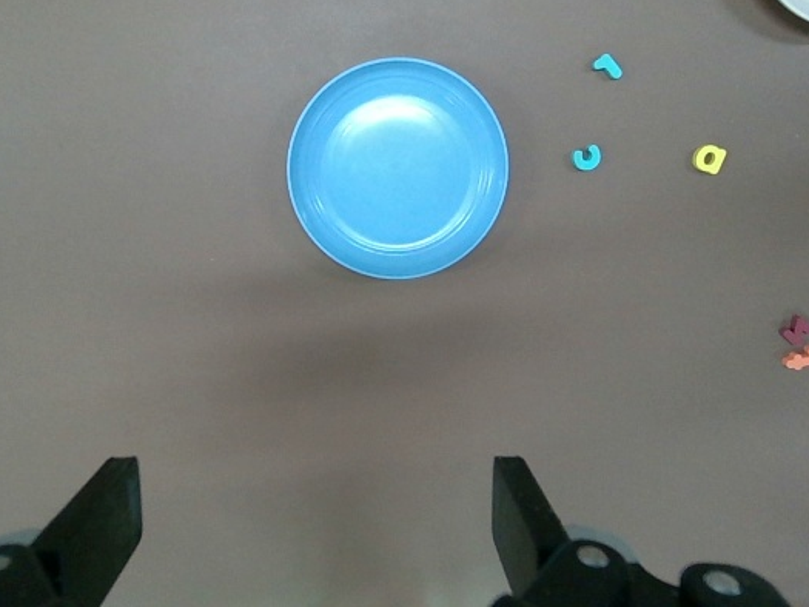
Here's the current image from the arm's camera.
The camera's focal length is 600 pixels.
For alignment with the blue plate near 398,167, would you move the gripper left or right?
Right.

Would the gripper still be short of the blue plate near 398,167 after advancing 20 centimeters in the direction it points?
Yes.

